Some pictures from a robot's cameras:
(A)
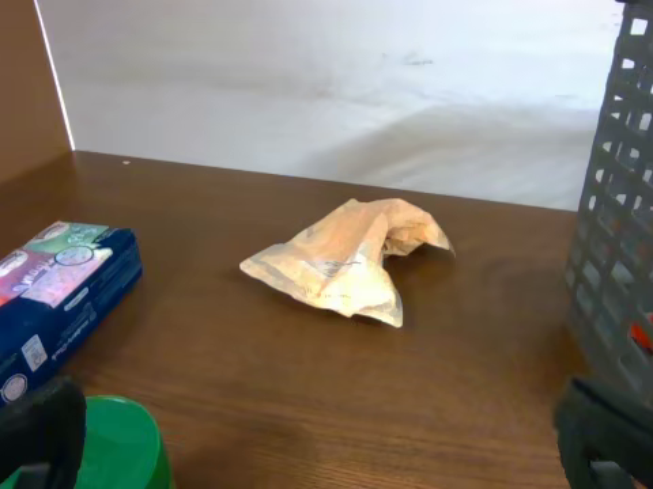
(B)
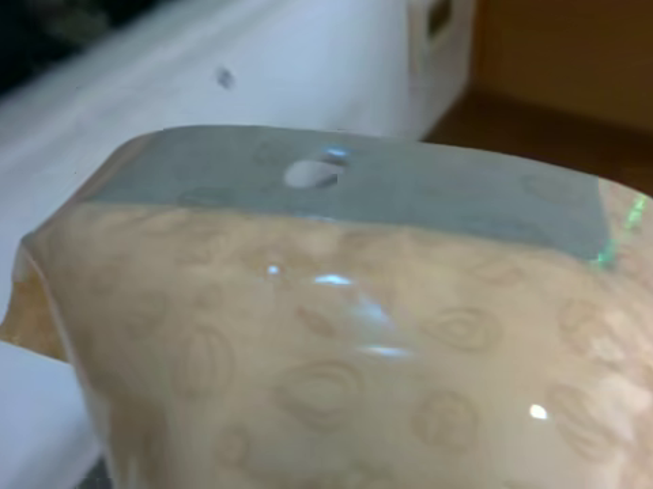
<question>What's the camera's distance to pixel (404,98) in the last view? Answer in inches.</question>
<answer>28.3</answer>
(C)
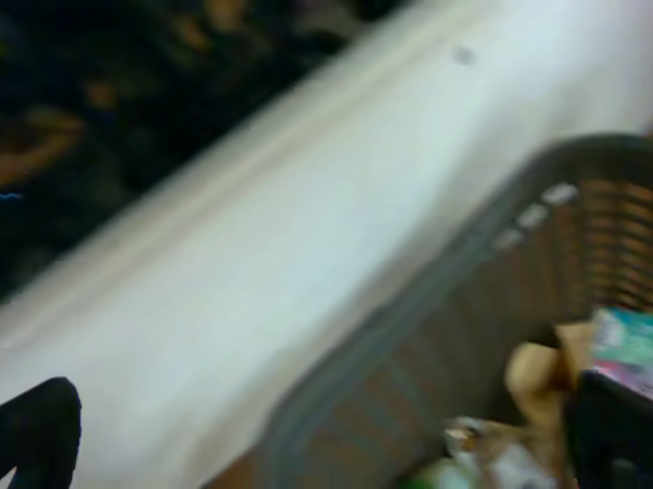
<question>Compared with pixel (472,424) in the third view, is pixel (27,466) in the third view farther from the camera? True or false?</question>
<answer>false</answer>
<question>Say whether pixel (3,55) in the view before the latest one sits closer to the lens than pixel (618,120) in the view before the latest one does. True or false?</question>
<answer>true</answer>
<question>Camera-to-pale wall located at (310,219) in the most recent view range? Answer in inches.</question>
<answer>20.1</answer>
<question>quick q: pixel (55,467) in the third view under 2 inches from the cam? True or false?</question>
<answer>false</answer>
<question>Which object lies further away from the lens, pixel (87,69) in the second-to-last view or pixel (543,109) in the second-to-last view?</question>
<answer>pixel (543,109) in the second-to-last view</answer>
